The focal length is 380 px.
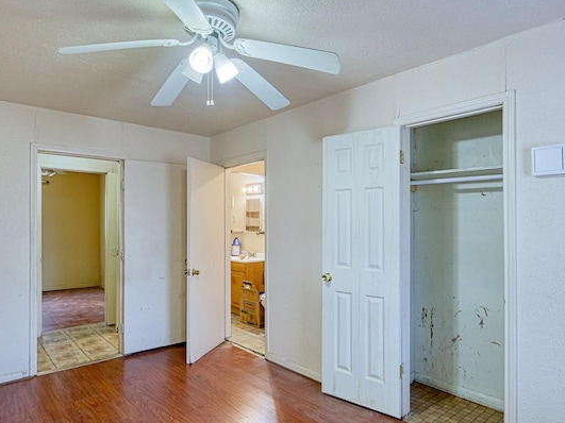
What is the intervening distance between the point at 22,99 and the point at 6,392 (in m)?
2.37

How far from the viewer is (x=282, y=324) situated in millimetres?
3604

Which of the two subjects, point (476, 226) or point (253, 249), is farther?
point (253, 249)

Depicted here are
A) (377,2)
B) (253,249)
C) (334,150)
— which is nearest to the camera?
(377,2)

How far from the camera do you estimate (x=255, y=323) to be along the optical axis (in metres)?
4.89

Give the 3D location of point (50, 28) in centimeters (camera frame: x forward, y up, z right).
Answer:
(198, 97, -123)

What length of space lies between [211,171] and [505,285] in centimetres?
286

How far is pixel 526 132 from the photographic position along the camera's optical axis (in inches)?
83.9

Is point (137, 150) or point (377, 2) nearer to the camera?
point (377, 2)

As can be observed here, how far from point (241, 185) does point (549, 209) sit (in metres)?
4.60

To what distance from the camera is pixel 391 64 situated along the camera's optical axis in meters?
2.55

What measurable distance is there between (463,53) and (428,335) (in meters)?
2.19

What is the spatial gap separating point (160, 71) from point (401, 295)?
7.36 ft

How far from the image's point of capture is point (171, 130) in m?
4.22

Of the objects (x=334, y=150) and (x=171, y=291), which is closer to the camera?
(x=334, y=150)

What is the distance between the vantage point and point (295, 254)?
3494 millimetres

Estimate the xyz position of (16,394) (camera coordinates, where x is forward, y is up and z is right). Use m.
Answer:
(2.89, -1.44, -2.08)

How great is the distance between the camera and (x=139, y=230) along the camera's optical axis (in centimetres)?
394

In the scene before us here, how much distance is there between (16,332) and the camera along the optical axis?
10.4 ft

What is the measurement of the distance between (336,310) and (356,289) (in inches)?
10.0

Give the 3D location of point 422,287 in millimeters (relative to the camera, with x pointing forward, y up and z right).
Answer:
(3303, -649, 1194)

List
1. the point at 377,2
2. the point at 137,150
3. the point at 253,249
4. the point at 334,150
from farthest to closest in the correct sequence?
the point at 253,249, the point at 137,150, the point at 334,150, the point at 377,2

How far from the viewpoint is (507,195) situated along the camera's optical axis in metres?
2.21
